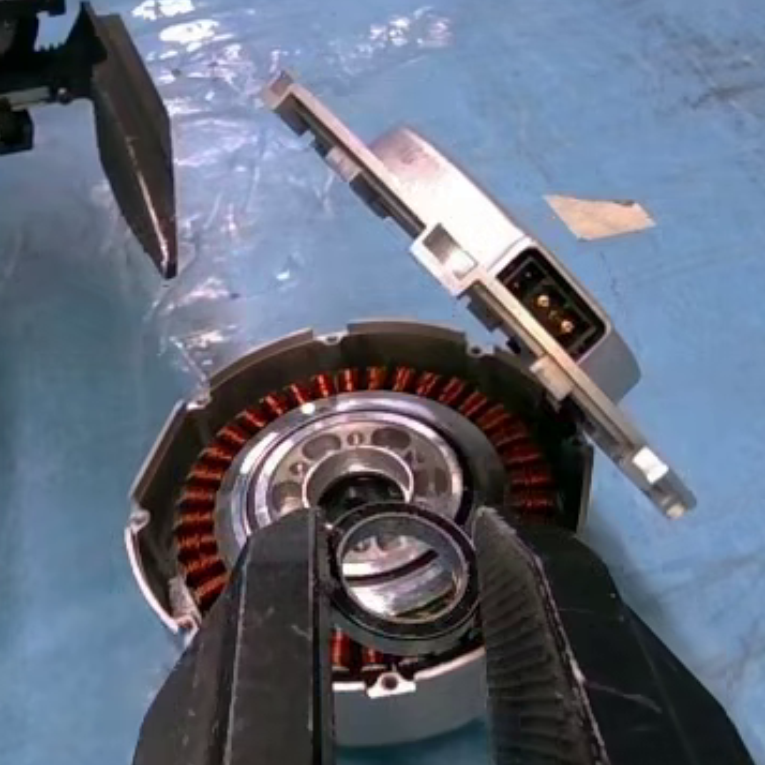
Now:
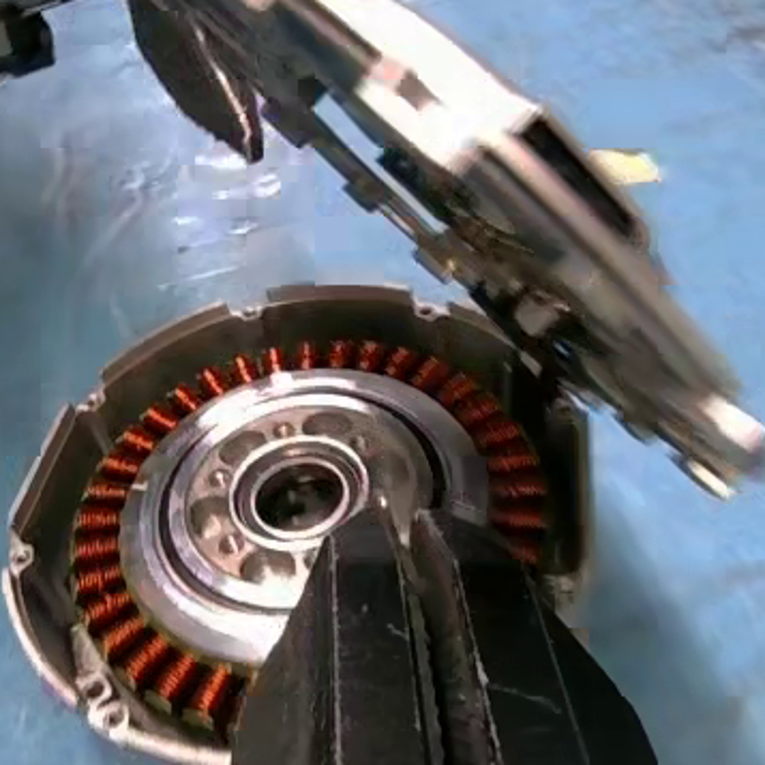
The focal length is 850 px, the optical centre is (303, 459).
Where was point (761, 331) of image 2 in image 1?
[743, 358]
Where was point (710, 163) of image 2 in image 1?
[693, 211]
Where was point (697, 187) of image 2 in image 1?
[683, 233]
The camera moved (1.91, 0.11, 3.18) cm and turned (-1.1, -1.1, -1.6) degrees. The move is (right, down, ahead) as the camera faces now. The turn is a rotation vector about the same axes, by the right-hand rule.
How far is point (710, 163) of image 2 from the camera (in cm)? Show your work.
In image 1: (693, 211)
Lens distortion: small
With the camera's turn undone = (693, 211) rotated by (1.1, 1.1, 1.6) degrees = (722, 202)
Parallax in y = 202 − 163 = 39 px
Pixels from centre = 202 − 459 = -257 px
Depth = (focal length × move down − pixels from centre × move ahead) / parallax = (850 × 0.11 − (-257) × 3.18) / 39 = (93.5 − (-817.26)) / 39 = 910.76 / 39 = 23.4 cm
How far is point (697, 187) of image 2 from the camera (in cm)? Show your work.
In image 1: (683, 233)
Lens distortion: small
With the camera's turn undone = (683, 233) rotated by (1.1, 1.1, 1.6) degrees = (711, 224)
Parallax in y = 224 − 187 = 37 px
Pixels from centre = 224 − 459 = -235 px
Depth = (focal length × move down − pixels from centre × move ahead) / parallax = (850 × 0.11 − (-235) × 3.18) / 37 = (93.5 − (-747.3)) / 37 = 840.8 / 37 = 22.7 cm
